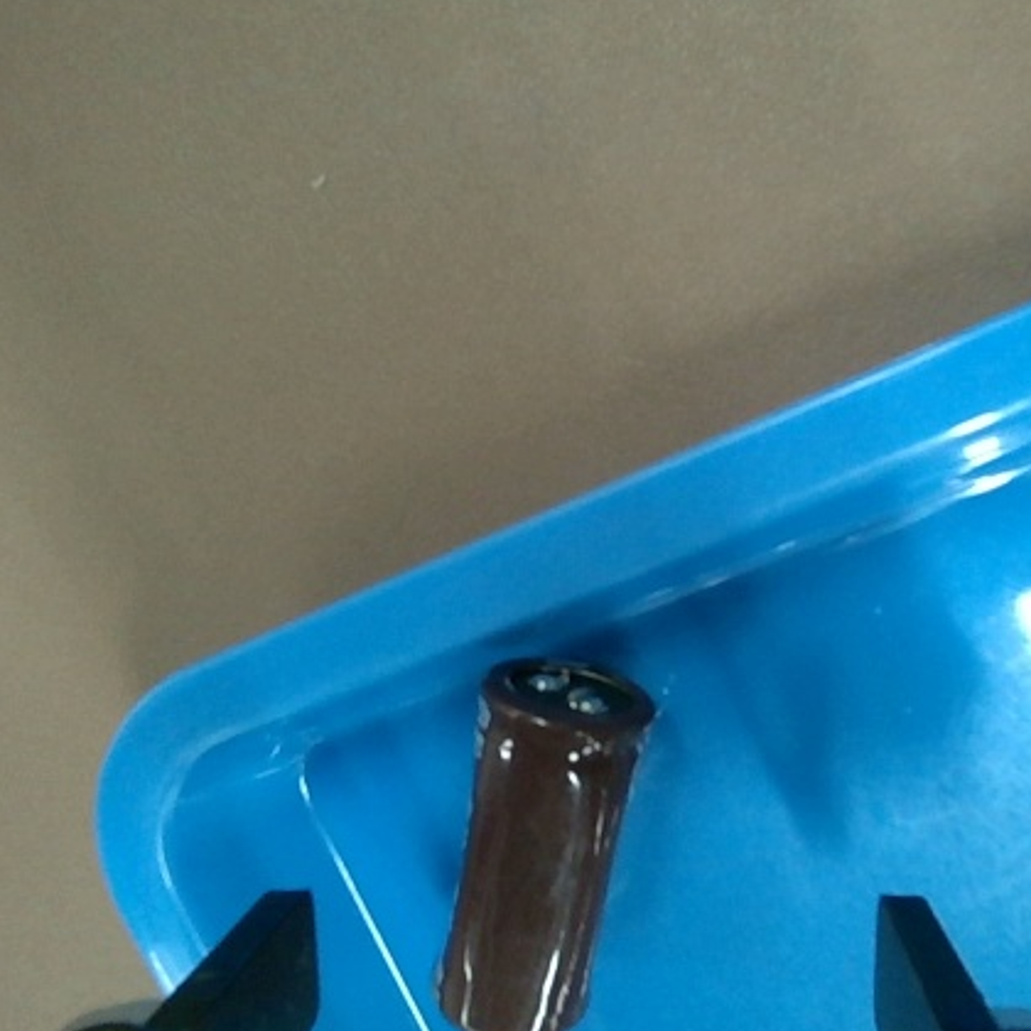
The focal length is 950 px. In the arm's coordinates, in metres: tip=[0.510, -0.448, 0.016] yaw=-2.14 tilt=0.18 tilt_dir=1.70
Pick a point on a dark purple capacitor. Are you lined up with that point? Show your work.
Dark purple capacitor: pixel (563, 725)
Going straight down, the gripper lands at: (596, 947)
Gap right in the image ≈ -0.002 m
Gap up in the image ≈ 0.044 m
Image right, in the arm's axes = (cos(yaw), sin(yaw)) = (cos(-2.14), sin(-2.14)) = (-0.539, -0.842)
Image up, in the arm's axes = (-sin(yaw), cos(yaw)) = (0.842, -0.539)
Move = gap right * image right + gap up * image up = -0.002 * (-0.539, -0.842) + 0.044 * (0.842, -0.539) = (0.038, -0.022) m
Goal = tip + move = (0.510, -0.448) + (0.038, -0.022) = (0.548, -0.470) m
Length of the move = sqrt(0.038^2 + (-0.022)^2) = 0.044 m
Lined up (within 0.02 m)? 0.044 >= 0.02, so no
